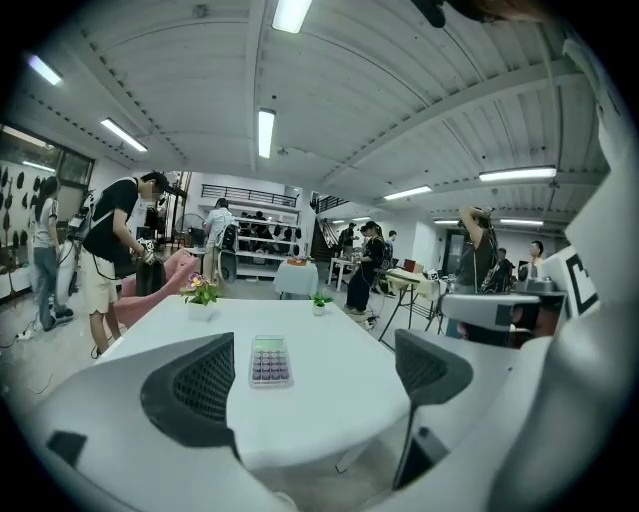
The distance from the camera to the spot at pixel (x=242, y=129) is 198.6 centimetres.
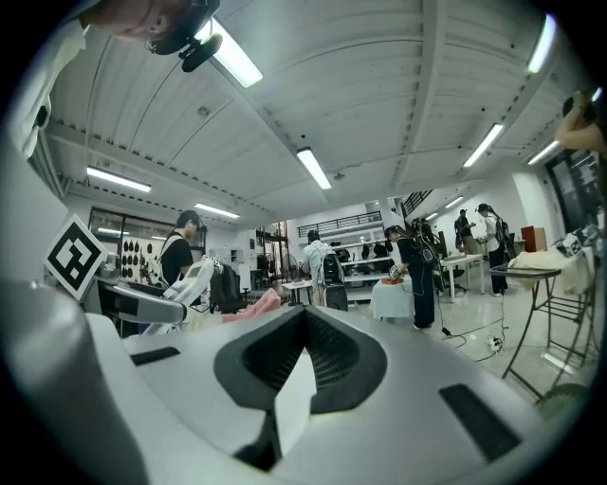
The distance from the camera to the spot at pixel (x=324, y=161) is 247.7 centimetres.
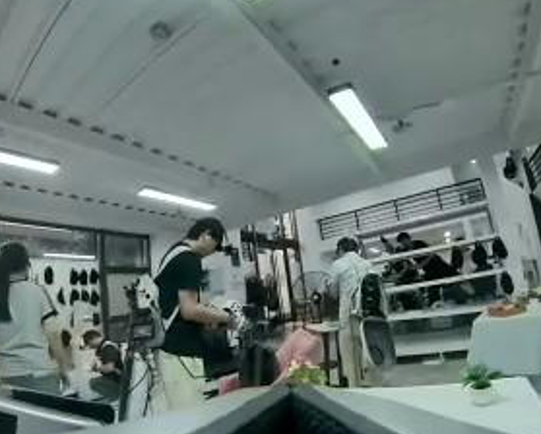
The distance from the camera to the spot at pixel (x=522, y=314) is 179.2 centimetres.
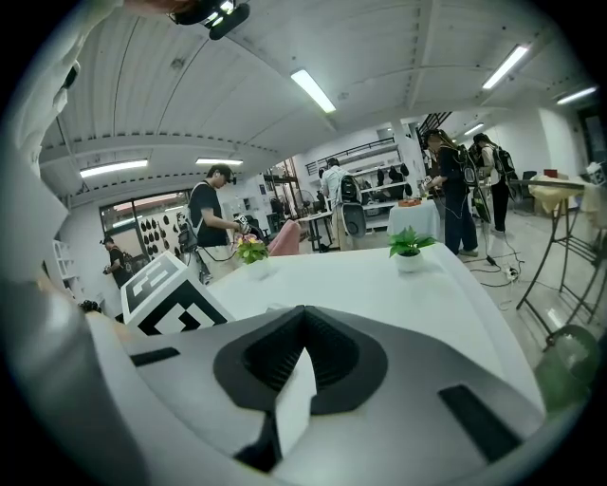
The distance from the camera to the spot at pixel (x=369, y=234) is 311.5 centimetres.
